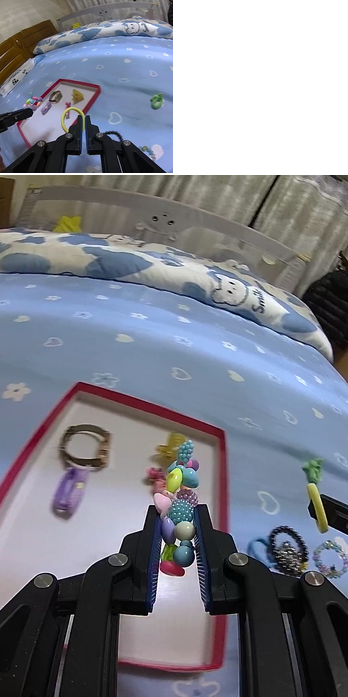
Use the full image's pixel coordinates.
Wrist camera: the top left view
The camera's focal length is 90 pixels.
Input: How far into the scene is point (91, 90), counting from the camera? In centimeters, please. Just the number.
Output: 32
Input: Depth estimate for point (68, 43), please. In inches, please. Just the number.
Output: 38
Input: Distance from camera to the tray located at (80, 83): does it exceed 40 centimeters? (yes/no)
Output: no
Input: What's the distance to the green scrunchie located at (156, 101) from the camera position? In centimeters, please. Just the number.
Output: 20
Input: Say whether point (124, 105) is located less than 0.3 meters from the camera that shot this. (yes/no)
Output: yes
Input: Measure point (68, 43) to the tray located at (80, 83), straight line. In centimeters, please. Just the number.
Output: 82
